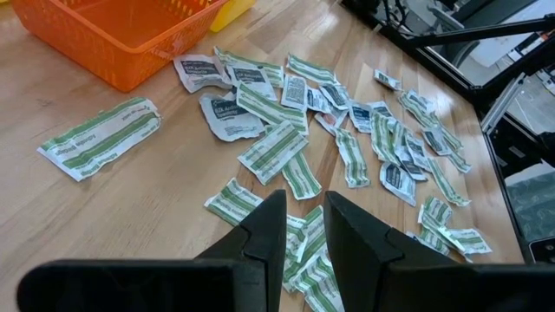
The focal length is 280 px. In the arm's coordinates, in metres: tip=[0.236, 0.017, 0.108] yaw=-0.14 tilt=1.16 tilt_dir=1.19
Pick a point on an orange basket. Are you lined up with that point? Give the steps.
Orange basket: pixel (120, 55)
Going straight down, the gripper lands at: (212, 290)
Gap right in the picture ≈ -0.107 m
Gap up in the picture ≈ 0.119 m
Picture right, in the arm's axes = (cos(yaw), sin(yaw)) = (cos(-0.14), sin(-0.14)) = (0.990, -0.140)
Picture up, in the arm's axes = (-sin(yaw), cos(yaw)) = (0.140, 0.990)
Move = gap right * picture right + gap up * picture up = -0.107 * (0.990, -0.140) + 0.119 * (0.140, 0.990) = (-0.089, 0.133) m
Goal = tip + move = (0.236, 0.017) + (-0.089, 0.133) = (0.147, 0.150) m
Length of the move = sqrt((-0.089)^2 + 0.133^2) = 0.160 m
Lined up (within 0.02 m)? 0.160 >= 0.02, so no
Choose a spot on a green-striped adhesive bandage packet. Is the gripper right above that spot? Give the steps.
Green-striped adhesive bandage packet: pixel (80, 151)
Going straight down, the gripper lands at: (212, 290)
Gap right in the picture ≈ -0.109 m
Gap up in the picture ≈ 0.073 m
Picture right, in the arm's axes = (cos(yaw), sin(yaw)) = (cos(-0.14), sin(-0.14)) = (0.990, -0.140)
Picture up, in the arm's axes = (-sin(yaw), cos(yaw)) = (0.140, 0.990)
Move = gap right * picture right + gap up * picture up = -0.109 * (0.990, -0.140) + 0.073 * (0.140, 0.990) = (-0.098, 0.088) m
Goal = tip + move = (0.236, 0.017) + (-0.098, 0.088) = (0.138, 0.105) m
Length of the move = sqrt((-0.098)^2 + 0.088^2) = 0.132 m
Lined up (within 0.02 m)? 0.132 >= 0.02, so no
